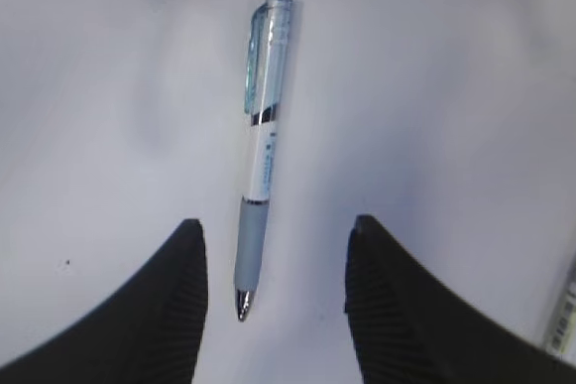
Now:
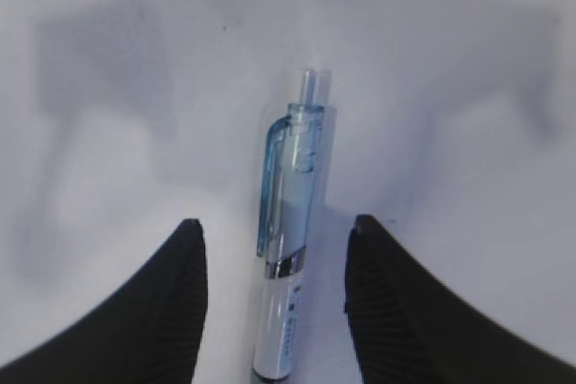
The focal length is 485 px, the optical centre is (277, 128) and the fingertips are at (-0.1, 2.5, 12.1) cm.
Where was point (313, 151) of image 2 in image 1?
[284, 28]
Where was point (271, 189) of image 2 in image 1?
[255, 63]
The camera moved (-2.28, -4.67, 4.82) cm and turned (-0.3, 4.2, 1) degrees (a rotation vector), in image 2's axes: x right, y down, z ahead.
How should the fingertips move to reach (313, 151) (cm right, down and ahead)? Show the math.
Same point in image 1: (284, 28)
Lens distortion: small
Corrected for the turn = (284, 28) rotated by (0.3, -4.2, -1) degrees = (247, 25)
Parallax in y = 25 - 151 = -126 px
Pixels from centre = 25 - 128 = -103 px
Depth = (focal length * move down - pixels from centre * move ahead) / parallax = (485 * (-4.67) - (-103) * 4.82) / (-126) = (-2264.95 - (-496.46)) / (-126) = -1768.49 / (-126) = 14.0 cm
Right of the camera = (x - centre x) * depth / focal length = (313 - 277) * 14.0 / 485 = 1.0 cm
Down from the camera = (y - centre y) * depth / focal length = (151 - 128) * 14.0 / 485 = 0.7 cm
From the fingertips = (right, down, depth) - fingertips = (1.0, 0.7, 14.0) - (-0.1, 2.5, 12.1) = (1.1, -1.8, 1.9) cm
Between the fingers? no
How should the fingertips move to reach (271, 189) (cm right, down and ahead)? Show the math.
Same point in image 1: (255, 63)
Lens distortion: small
Corrected for the turn = (255, 63) rotated by (0.3, -4.2, -1) degrees = (218, 61)
Parallax in y = 61 - 189 = -128 px
Pixels from centre = 61 - 128 = -67 px
Depth = (focal length * move down - pixels from centre * move ahead) / parallax = (485 * (-4.67) - (-67) * 4.82) / (-128) = (-2264.95 - (-322.94)) / (-128) = -1942.01 / (-128) = 15.2 cm
Right of the camera = (x - centre x) * depth / focal length = (271 - 277) * 15.2 / 485 = -0.2 cm
Down from the camera = (y - centre y) * depth / focal length = (189 - 128) * 15.2 / 485 = 1.9 cm
From the fingertips = (right, down, depth) - fingertips = (-0.2, 1.9, 15.2) - (-0.1, 2.5, 12.1) = (-0.1, -0.6, 3.1) cm
Between the fingers? no
